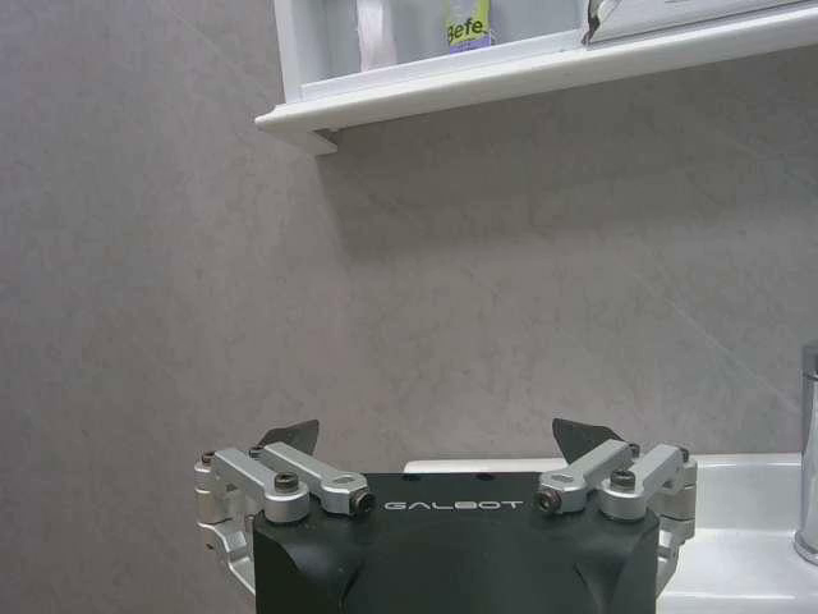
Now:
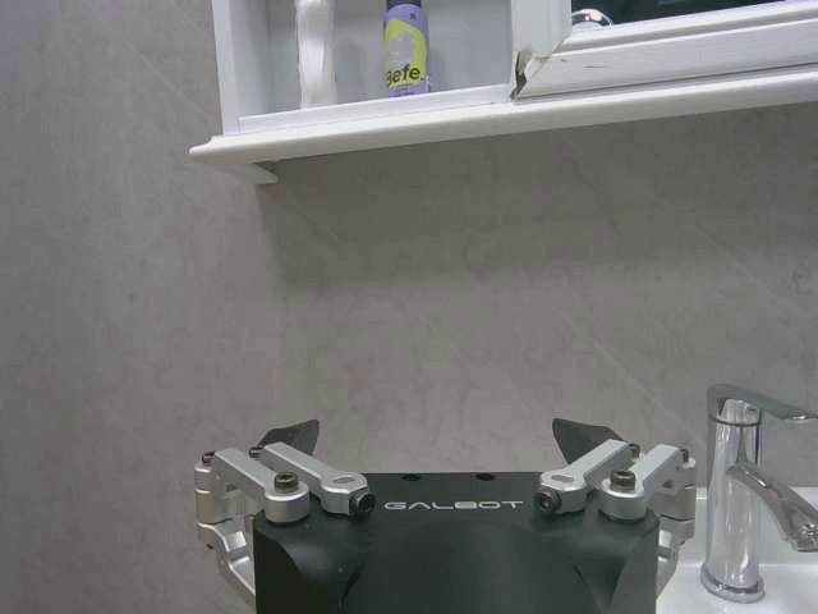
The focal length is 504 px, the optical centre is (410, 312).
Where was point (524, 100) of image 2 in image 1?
[597, 44]
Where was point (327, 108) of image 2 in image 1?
[388, 69]
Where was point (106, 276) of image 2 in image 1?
[175, 254]
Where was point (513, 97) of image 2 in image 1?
[584, 42]
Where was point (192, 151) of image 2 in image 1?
[256, 121]
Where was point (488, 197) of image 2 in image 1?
[555, 155]
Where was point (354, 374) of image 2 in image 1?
[420, 342]
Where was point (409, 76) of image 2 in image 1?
[472, 30]
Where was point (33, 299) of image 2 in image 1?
[109, 279]
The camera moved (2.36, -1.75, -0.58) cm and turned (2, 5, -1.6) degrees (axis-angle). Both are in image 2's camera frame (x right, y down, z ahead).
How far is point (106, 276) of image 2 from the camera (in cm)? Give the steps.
Same point in image 1: (175, 254)
Lens distortion: small
With the camera's turn undone = (175, 254) rotated by (-2, -5, 1.6) degrees = (122, 262)
Parallax in x = 122 - 106 = 16 px
Pixels from centre = 122 - 410 = -288 px
Depth = (focal length * move right - pixels from centre * move ahead) / parallax = (504 * 2.36 - (-288) * (-0.58)) / 16 = (1189.44 - 167.04) / 16 = 1022.4 / 16 = 63.9 cm
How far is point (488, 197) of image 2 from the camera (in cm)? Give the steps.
Same point in image 1: (555, 155)
Lens distortion: small
With the camera's turn undone = (555, 155) rotated by (-2, -5, 1.6) degrees = (511, 181)
Parallax in x = 511 - 488 = 23 px
Pixels from centre = 511 - 410 = 101 px
Depth = (focal length * move right - pixels from centre * move ahead) / parallax = (504 * 2.36 - 101 * (-0.58)) / 23 = (1189.44 - (-58.58)) / 23 = 1248.02 / 23 = 54.3 cm
